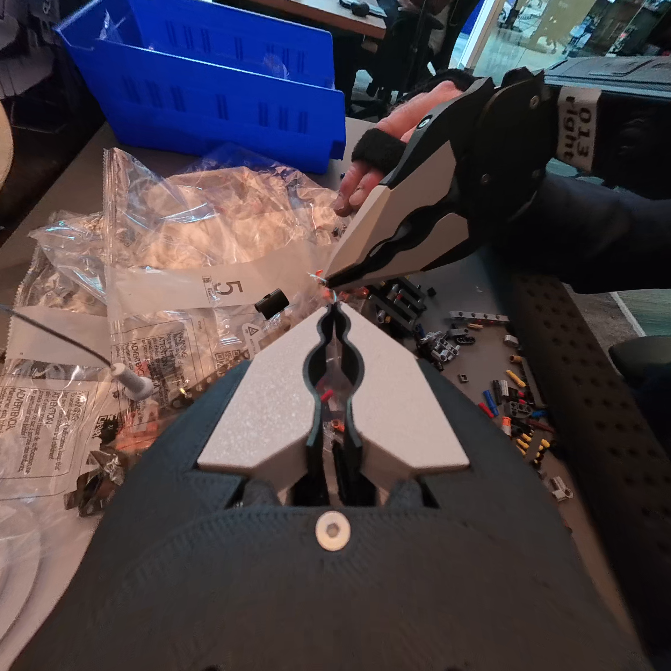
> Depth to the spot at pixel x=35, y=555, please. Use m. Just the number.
0.150
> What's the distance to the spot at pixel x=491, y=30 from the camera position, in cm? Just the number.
287.5
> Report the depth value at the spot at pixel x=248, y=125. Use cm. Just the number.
34.2
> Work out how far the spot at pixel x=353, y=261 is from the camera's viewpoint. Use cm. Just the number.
16.8
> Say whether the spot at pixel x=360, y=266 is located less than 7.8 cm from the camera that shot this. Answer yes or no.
No.
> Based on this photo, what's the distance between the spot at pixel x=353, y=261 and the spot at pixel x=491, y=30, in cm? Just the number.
438.8
